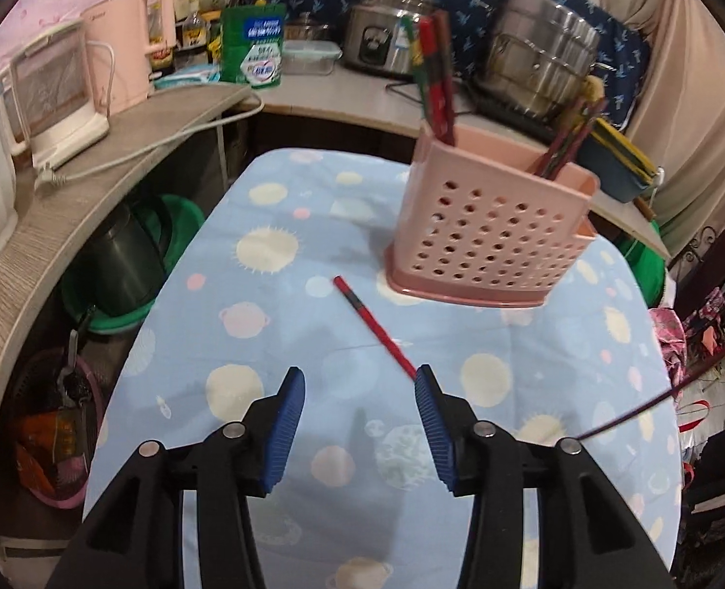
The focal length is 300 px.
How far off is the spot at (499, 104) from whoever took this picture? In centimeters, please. 54.5
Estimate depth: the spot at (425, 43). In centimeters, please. 11.1
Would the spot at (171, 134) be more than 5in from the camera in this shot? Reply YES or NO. YES
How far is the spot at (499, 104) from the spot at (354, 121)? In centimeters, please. 38.7
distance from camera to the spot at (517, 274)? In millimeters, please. 253
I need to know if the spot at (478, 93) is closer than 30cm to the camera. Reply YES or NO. NO
